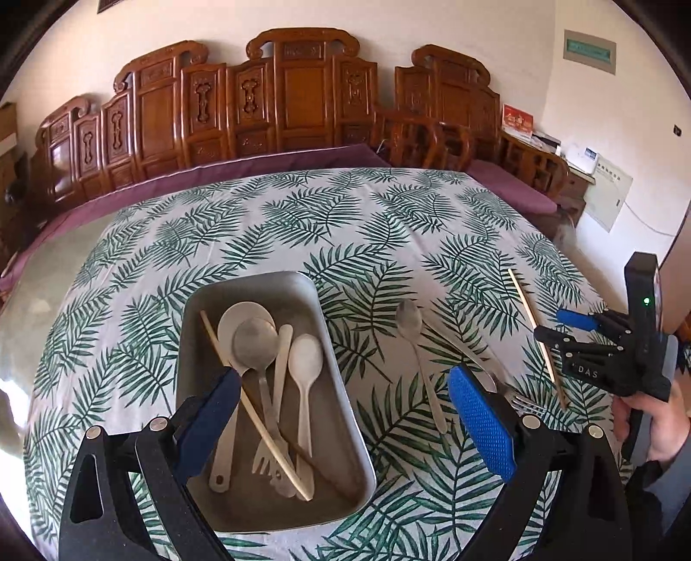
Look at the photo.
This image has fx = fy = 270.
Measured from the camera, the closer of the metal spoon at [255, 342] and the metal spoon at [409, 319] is the metal spoon at [255, 342].
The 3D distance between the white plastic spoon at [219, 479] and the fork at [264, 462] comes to 4.1 centimeters.
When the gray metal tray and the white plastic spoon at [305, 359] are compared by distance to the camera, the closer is the gray metal tray.
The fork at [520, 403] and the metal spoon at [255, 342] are 26.6 centimeters apart.
